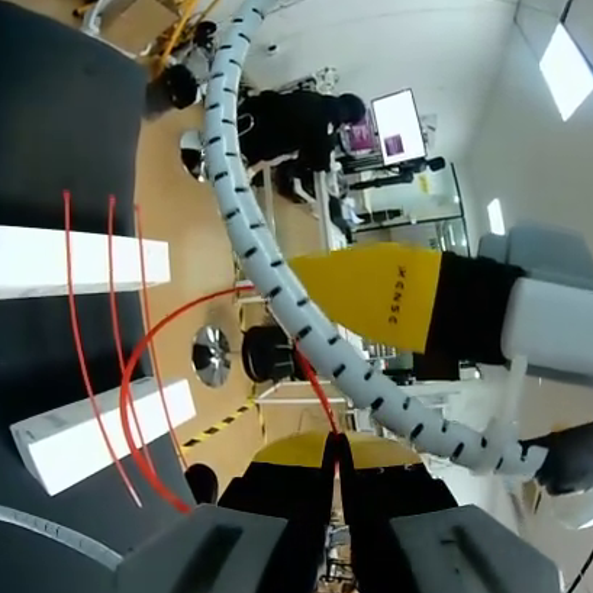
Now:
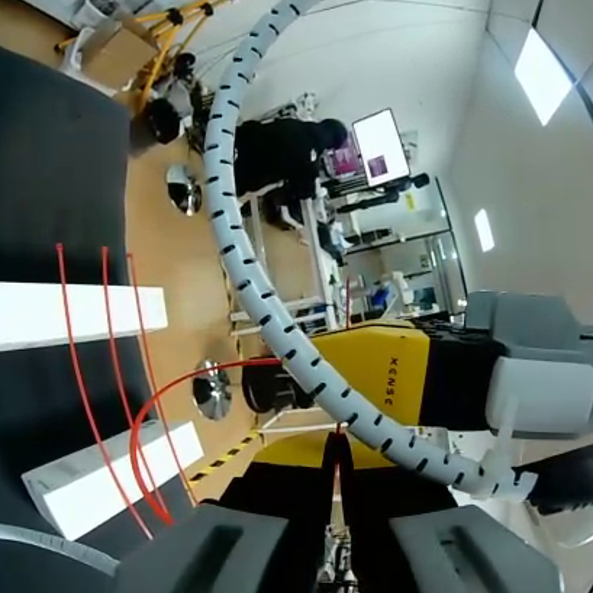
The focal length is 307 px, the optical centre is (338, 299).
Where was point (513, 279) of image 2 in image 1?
hidden
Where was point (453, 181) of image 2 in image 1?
[469, 168]
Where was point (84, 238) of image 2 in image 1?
[92, 190]
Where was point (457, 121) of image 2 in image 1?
[477, 108]
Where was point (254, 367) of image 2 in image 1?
[255, 335]
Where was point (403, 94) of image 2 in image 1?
[425, 78]
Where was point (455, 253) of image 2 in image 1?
[465, 239]
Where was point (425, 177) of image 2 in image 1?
[441, 161]
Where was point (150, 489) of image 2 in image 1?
[138, 445]
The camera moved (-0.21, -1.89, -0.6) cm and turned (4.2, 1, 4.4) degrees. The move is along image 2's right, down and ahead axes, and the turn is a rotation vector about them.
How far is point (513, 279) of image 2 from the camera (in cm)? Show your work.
Match in image 1: hidden, so can't triangulate
Depth by eye ~ 348.1 cm
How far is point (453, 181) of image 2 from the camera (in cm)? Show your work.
Match in image 1: (469, 168)
Lens distortion: too large to triangulate
Depth by eye ~ 516.2 cm
